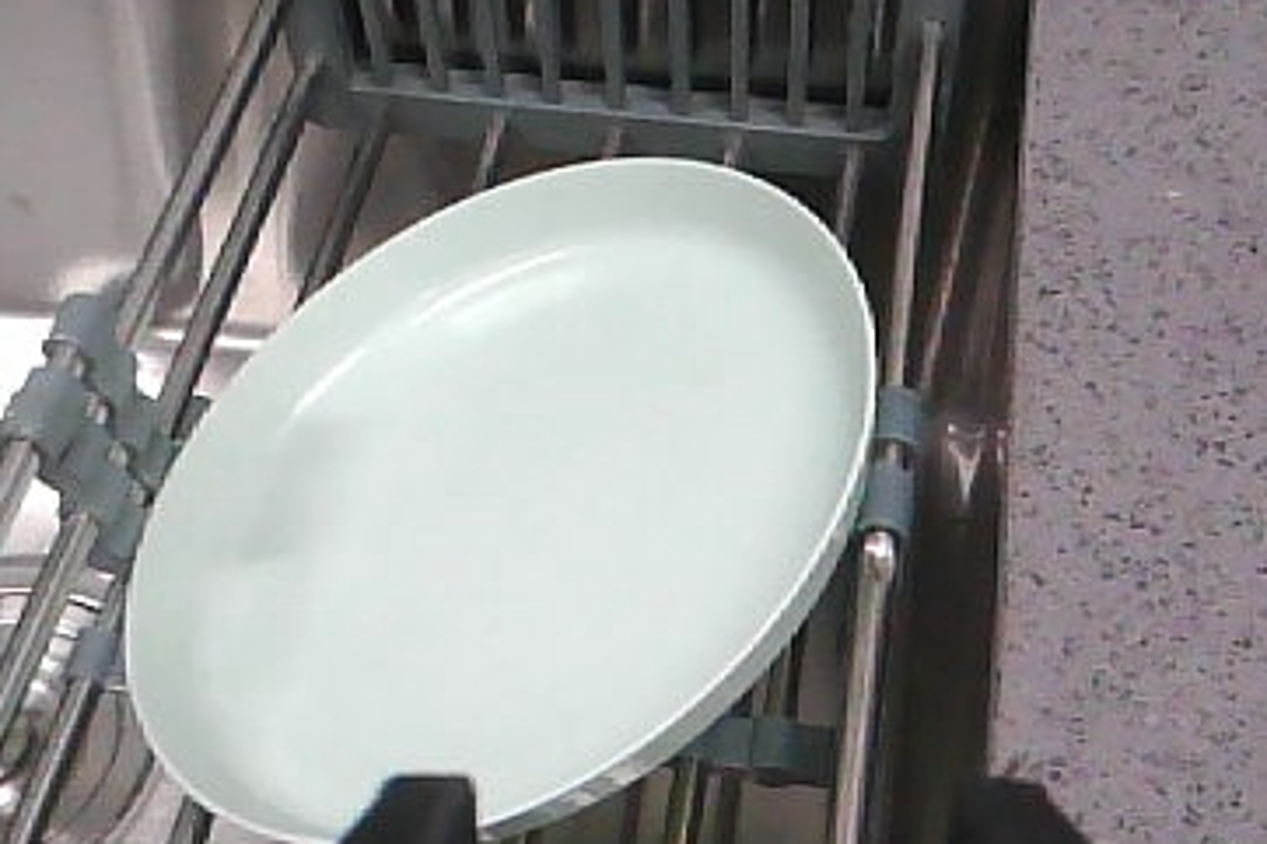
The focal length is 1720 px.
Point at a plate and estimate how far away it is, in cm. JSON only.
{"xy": [502, 516], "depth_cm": 38.8}
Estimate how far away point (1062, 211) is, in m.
0.387
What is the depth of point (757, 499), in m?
0.362
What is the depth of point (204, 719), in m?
0.372
